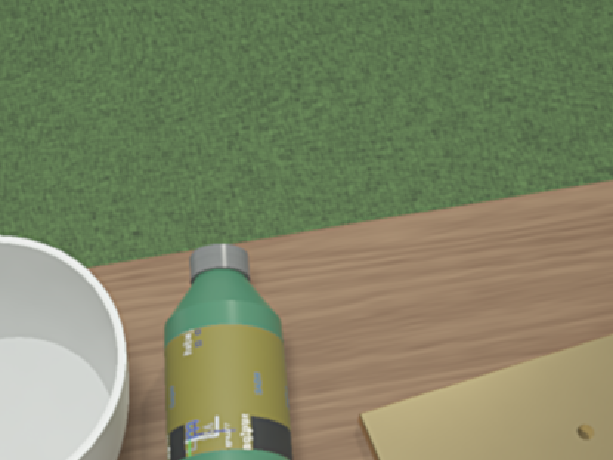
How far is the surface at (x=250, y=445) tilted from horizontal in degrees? 18
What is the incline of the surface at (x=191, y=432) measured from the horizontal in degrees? 36
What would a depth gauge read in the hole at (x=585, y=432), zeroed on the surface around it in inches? 0.3
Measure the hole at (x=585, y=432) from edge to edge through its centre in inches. 0.3
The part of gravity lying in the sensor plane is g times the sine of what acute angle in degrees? 31
